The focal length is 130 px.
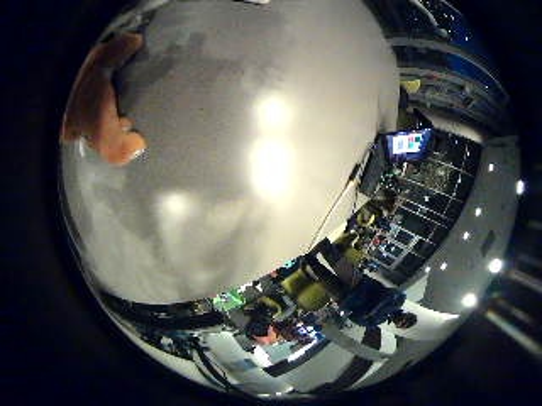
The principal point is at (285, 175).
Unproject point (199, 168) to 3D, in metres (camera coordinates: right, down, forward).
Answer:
(-0.099, -0.001, 0.124)

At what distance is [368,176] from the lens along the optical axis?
47.2 cm

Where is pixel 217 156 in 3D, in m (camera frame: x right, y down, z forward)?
(-0.080, -0.015, 0.134)

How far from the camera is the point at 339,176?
334mm

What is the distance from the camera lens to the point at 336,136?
0.874 ft

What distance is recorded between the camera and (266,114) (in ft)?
0.512

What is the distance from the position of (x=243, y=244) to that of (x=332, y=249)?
1.139 metres

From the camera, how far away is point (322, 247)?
105.9cm

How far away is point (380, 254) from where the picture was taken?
133.38 inches

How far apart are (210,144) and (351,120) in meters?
0.315

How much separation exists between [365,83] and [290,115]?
306 mm

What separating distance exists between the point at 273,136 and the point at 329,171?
6.96 inches

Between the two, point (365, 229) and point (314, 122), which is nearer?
point (314, 122)

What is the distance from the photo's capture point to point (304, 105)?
188 millimetres

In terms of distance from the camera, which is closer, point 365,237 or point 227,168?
point 227,168

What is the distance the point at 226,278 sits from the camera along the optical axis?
192mm

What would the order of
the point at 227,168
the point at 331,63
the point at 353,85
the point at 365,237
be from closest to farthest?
1. the point at 227,168
2. the point at 331,63
3. the point at 353,85
4. the point at 365,237

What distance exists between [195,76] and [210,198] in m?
0.141

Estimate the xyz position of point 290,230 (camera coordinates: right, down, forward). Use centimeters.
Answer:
(0.8, 13.9, 26.8)

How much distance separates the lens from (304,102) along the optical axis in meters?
0.186

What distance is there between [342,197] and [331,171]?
145mm

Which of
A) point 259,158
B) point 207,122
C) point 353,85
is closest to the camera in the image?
point 207,122

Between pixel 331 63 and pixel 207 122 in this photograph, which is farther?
pixel 331 63
